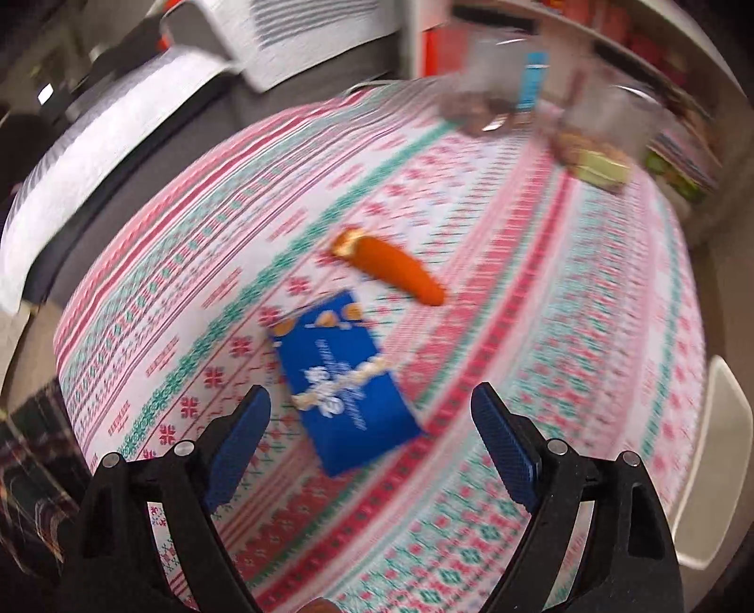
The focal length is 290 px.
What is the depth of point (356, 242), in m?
0.20
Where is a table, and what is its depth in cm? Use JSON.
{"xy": [542, 293], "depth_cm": 18.5}
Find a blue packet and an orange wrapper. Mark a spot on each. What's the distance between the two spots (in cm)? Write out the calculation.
Blue packet: at (347, 382), depth ~ 15.0 cm
Orange wrapper: at (401, 274), depth ~ 17.9 cm
Offset in the image plane ~ 6.9 cm
Depth offset = 17.9 - 15.0 = 2.9 cm
Straight-line distance = sqrt(offset in the image plane**2 + depth offset**2) = sqrt(6.9**2 + 2.9**2) = 7.5 cm
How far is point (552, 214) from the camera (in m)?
0.22
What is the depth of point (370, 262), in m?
0.19
